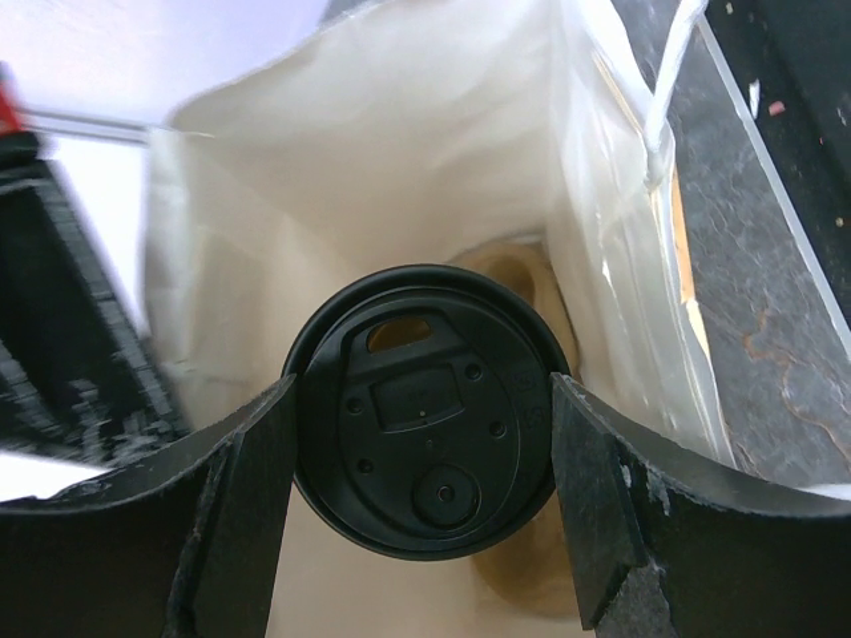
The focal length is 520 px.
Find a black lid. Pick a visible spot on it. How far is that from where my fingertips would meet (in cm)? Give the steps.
Where the fingertips would meet: at (427, 386), depth ≈ 14.9 cm
Black lid: at (423, 366), depth ≈ 14.4 cm
Forward = object depth - fingertip depth = 14.4 - 14.9 = -0.5 cm
Right of the fingertips ≈ -0.1 cm
Down from the fingertips ≈ -0.6 cm
Distance = sqrt(forward^2 + right^2 + down^2) = sqrt((-0.5)^2 + (-0.1)^2 + (-0.6)^2) = 0.8 cm
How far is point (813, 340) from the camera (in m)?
0.250
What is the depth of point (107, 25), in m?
0.633
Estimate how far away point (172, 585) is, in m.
0.068
